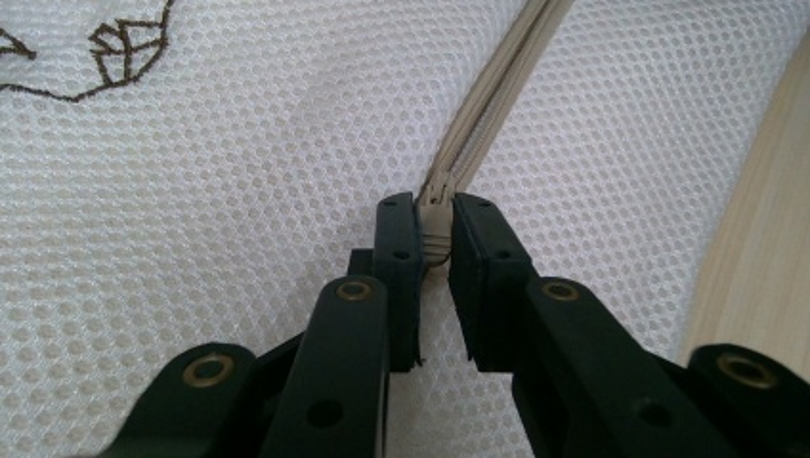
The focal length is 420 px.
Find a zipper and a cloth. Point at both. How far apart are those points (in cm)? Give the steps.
Zipper: at (490, 100), depth ≈ 13.1 cm
Cloth: at (218, 124), depth ≈ 11.5 cm
Offset across the image ≈ 7.9 cm
Depth offset = 13.1 - 11.5 = 1.6 cm
Total distance = √(offset across the image² + depth offset²) = √(7.9² + 1.6²) = 8.1 cm
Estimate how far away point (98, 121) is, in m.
0.110
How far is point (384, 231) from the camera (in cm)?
8.4
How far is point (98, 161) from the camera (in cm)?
10.8
